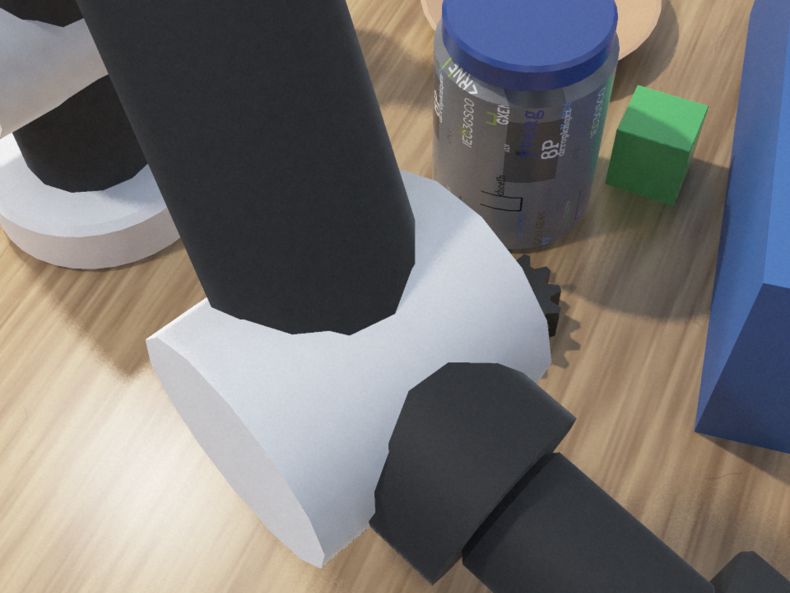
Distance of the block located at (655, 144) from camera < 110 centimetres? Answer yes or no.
Yes.
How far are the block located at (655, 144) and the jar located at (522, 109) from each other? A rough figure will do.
11 centimetres.
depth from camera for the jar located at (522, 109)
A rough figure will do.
46 centimetres.
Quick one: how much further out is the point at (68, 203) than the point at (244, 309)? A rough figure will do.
22 centimetres.
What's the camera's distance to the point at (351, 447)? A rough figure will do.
31 centimetres.
